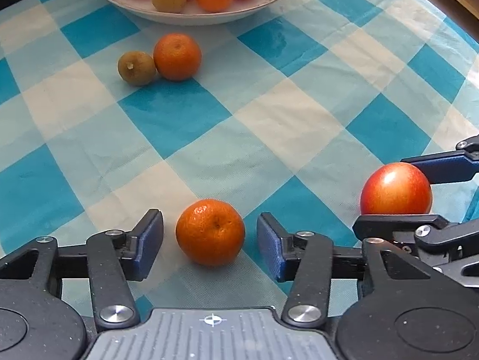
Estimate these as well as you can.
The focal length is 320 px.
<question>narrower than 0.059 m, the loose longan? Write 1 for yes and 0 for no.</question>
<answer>1</answer>
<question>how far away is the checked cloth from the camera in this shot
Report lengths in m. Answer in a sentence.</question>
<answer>I'd estimate 0.204 m.</answer>
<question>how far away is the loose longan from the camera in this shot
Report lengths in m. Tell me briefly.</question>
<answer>Somewhere near 0.202 m.</answer>
